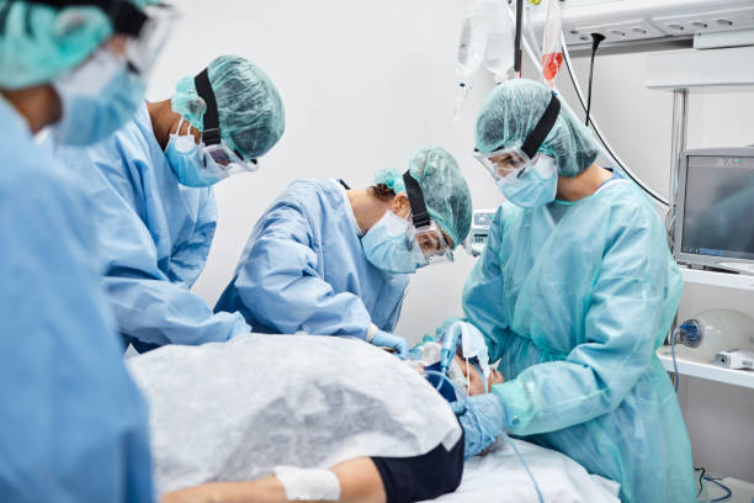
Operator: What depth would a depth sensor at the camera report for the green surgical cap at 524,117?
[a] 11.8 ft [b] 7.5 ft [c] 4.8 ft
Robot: b
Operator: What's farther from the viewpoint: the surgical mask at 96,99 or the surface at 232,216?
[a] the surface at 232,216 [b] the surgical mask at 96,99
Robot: a
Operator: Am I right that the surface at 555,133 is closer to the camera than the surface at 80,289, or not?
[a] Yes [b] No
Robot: b
